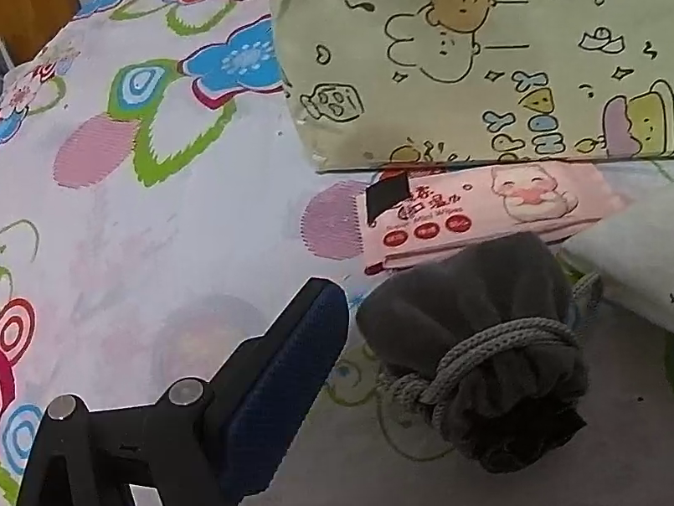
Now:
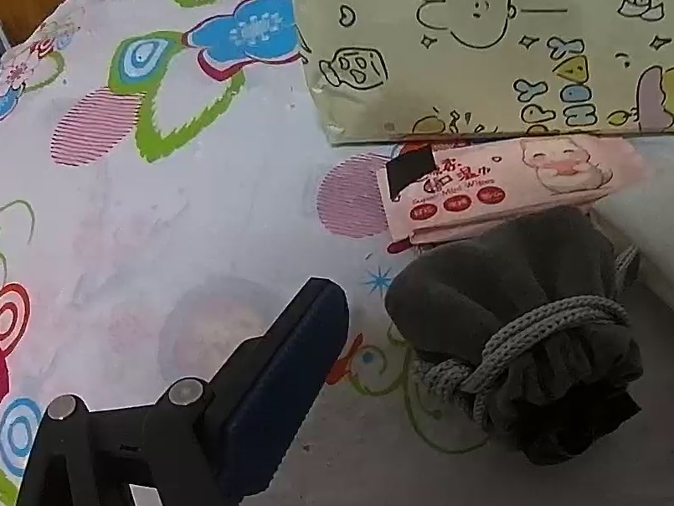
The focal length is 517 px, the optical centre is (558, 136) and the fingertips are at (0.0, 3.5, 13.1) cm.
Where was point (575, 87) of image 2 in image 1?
[542, 117]
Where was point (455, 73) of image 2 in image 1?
[426, 106]
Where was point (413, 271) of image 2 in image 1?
[381, 291]
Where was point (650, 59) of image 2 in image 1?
[613, 90]
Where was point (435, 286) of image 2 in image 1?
[400, 306]
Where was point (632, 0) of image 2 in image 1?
[592, 34]
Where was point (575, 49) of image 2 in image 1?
[539, 82]
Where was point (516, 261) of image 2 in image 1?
[474, 284]
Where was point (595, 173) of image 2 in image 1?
[560, 202]
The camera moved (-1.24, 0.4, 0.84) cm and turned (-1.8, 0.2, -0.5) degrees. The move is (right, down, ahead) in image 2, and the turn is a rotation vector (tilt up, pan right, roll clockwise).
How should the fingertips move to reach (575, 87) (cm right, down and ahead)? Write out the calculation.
Match in image 1: (542, 117)
Lens distortion: small
Without the rotation = (542, 117) rotated by (1.8, -0.2, 0.5) degrees = (540, 101)
Disparity in x = 540 - 575 = -35 px
Pixels from centre = 540 - 558 = -18 px
Depth = (focal length × move right - pixels from centre × move ahead) / disparity = (517 × (-1.24) - (-18) × 0.84) / (-35) = (-641.08 - (-15.12)) / (-35) = -625.96 / (-35) = 17.9 cm
Right of the camera = (x - centre x) × depth / focal length = (575 - 558) × 17.9 / 517 = 0.6 cm
Down from the camera = (y - centre y) × depth / focal length = (87 - 136) × 17.9 / 517 = -1.7 cm
Offset = (right, down, depth) - fingertips = (0.6, -1.7, 17.9) - (0.0, 3.5, 13.1) = (0.6, -5.2, 4.8) cm
Between the fingers? no
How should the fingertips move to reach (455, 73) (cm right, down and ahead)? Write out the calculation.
Match in image 1: (426, 106)
Lens distortion: small
Without the rotation = (426, 106) rotated by (1.8, -0.2, 0.5) degrees = (424, 88)
Disparity in x = 424 - 455 = -31 px
Pixels from centre = 424 - 558 = -134 px
Depth = (focal length × move right - pixels from centre × move ahead) / disparity = (517 × (-1.24) - (-134) × 0.84) / (-31) = (-641.08 - (-112.56)) / (-31) = -528.52 / (-31) = 17.0 cm
Right of the camera = (x - centre x) × depth / focal length = (455 - 558) × 17.0 / 517 = -3.4 cm
Down from the camera = (y - centre y) × depth / focal length = (73 - 136) × 17.0 / 517 = -2.1 cm
Offset = (right, down, depth) - fingertips = (-3.4, -2.1, 17.0) - (0.0, 3.5, 13.1) = (-3.4, -5.6, 3.9) cm
Between the fingers? no
